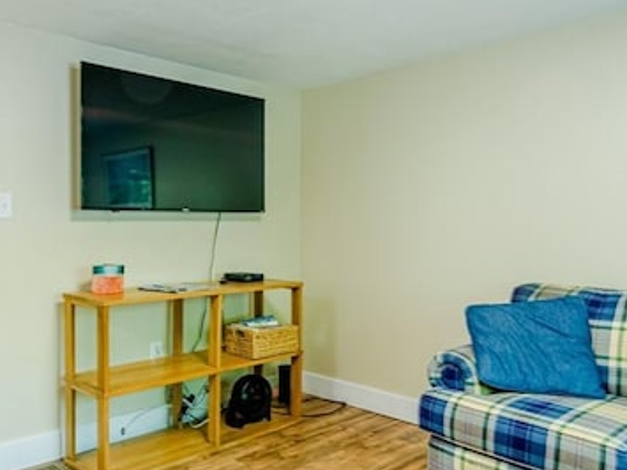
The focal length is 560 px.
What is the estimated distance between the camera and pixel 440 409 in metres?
2.23

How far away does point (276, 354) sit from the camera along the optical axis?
3.21m

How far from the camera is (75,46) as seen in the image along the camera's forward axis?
2.76 m

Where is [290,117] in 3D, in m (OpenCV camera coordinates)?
(-0.18, -0.83, 4.00)

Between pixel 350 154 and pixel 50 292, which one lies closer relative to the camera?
pixel 50 292

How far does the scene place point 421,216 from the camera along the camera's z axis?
3390 mm

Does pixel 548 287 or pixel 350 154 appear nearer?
pixel 548 287

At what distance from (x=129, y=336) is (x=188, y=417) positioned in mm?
619

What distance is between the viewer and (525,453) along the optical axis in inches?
78.7

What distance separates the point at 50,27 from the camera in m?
2.57

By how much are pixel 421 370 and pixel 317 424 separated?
69cm

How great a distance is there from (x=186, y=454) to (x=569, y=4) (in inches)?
107

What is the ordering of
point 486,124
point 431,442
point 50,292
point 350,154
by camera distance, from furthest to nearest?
point 350,154 → point 486,124 → point 50,292 → point 431,442

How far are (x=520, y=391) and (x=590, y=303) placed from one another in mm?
537

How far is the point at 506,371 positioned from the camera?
231cm

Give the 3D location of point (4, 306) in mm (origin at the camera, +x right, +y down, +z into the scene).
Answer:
(-1457, 337, 2491)

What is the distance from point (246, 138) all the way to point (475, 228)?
1.44 meters

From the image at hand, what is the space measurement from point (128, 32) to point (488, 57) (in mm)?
1872

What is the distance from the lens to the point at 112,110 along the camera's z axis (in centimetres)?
274

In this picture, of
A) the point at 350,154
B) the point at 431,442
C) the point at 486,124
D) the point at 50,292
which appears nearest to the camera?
the point at 431,442

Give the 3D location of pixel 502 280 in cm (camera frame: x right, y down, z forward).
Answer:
(98, 24, 309)

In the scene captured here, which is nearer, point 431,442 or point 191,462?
point 431,442

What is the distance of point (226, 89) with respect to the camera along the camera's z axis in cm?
355
